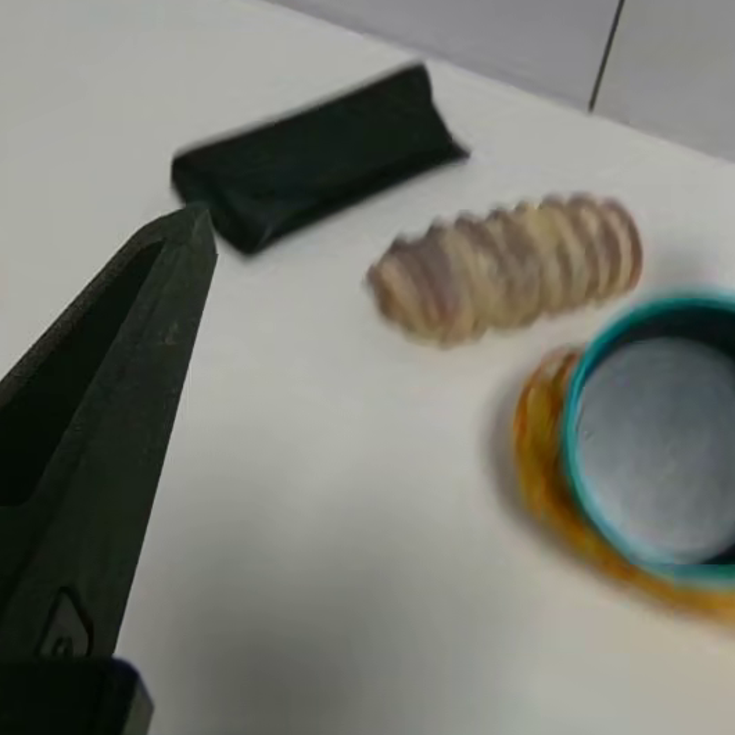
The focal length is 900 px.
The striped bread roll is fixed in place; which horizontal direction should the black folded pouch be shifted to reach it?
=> right
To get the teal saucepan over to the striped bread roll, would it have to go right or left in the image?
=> left
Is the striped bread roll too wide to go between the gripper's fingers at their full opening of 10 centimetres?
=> nope
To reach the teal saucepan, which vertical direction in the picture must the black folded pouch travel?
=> down
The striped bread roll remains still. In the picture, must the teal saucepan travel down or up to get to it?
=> up
